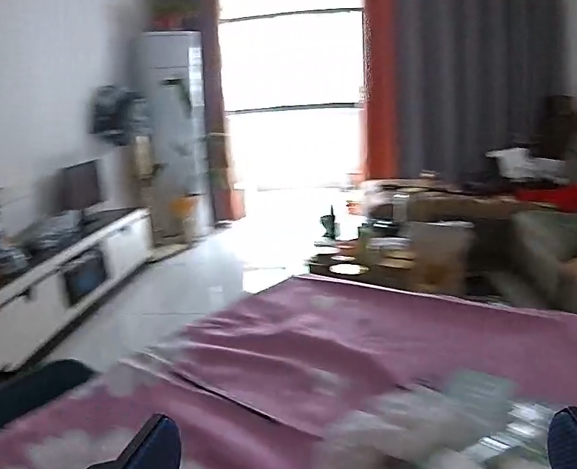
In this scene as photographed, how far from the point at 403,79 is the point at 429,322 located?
11.816ft

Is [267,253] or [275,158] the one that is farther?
[275,158]

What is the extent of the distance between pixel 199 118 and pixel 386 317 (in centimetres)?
355.0

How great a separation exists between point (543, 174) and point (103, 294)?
2927 mm

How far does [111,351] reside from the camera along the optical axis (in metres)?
2.03

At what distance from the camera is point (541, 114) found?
3.48 metres

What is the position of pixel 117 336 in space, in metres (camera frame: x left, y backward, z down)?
(0.890, -2.179, 0.495)

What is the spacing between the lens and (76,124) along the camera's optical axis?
9.491 feet

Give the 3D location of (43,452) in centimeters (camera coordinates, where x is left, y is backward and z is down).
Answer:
(19.5, -28.2, 15.5)

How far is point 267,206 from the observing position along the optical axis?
4.39m

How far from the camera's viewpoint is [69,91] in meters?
2.78

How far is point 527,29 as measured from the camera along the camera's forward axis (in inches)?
131.49

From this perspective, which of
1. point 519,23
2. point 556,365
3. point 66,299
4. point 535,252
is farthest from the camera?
point 519,23

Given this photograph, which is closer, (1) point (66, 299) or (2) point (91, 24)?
(1) point (66, 299)

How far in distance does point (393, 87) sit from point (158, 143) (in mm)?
1996

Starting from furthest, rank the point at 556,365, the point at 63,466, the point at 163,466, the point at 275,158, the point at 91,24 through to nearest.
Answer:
the point at 275,158 → the point at 91,24 → the point at 556,365 → the point at 63,466 → the point at 163,466

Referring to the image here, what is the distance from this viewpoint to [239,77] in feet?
13.54

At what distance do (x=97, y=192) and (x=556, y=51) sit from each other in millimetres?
3933

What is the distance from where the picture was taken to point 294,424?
30.7 cm

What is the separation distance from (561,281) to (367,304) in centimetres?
152.2

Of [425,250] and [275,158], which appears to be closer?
[425,250]

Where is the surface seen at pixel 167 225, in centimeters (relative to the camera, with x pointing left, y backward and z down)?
(100.0, -365.6, -8.5)

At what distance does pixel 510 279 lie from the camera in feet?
7.28
